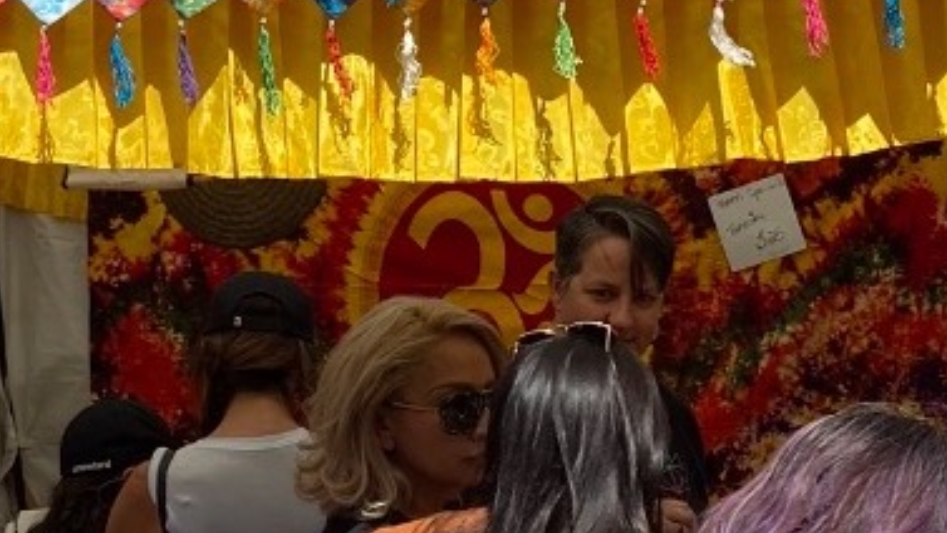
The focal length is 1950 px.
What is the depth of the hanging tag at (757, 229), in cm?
496.5
